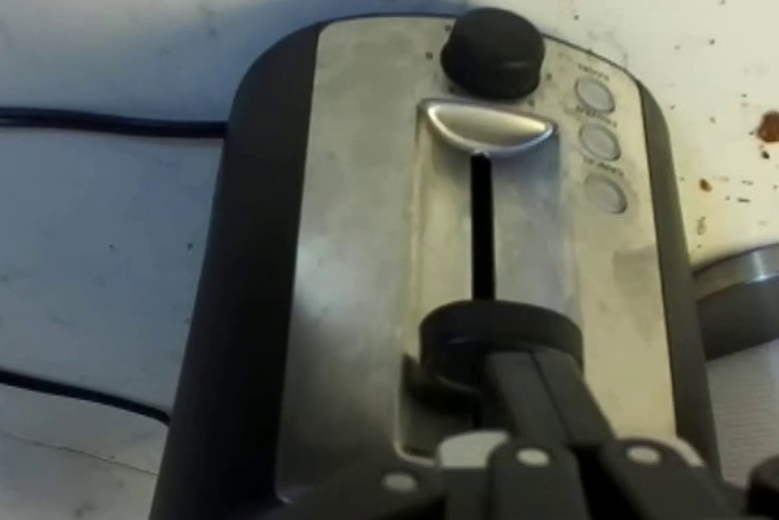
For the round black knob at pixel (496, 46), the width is 0.027 metres.
